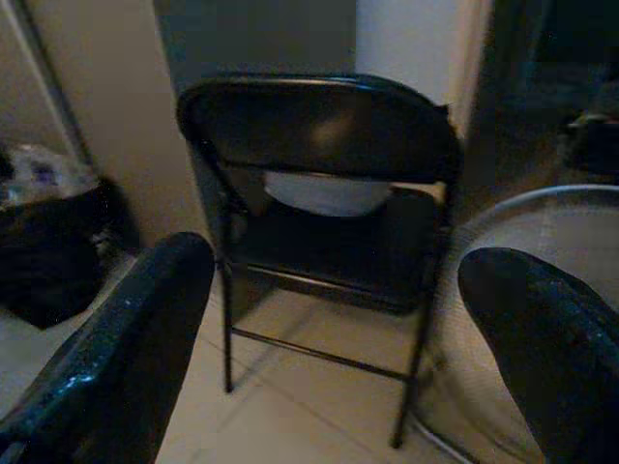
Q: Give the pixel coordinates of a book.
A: I don't see any book in this image.
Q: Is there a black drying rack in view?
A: No.
